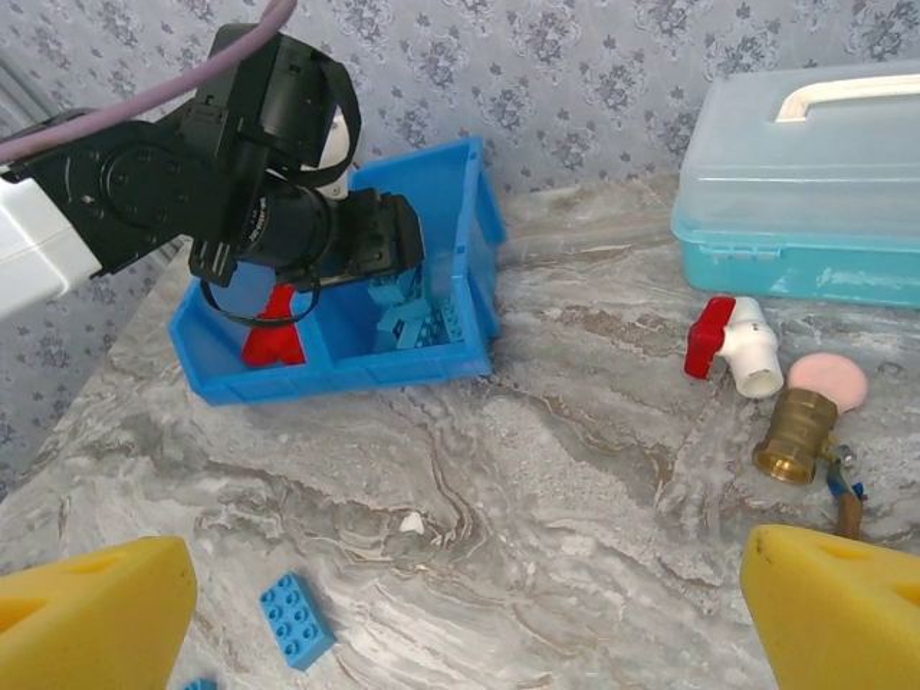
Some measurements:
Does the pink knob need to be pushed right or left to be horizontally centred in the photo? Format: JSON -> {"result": "left"}
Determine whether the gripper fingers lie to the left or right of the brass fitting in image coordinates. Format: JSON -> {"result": "left"}
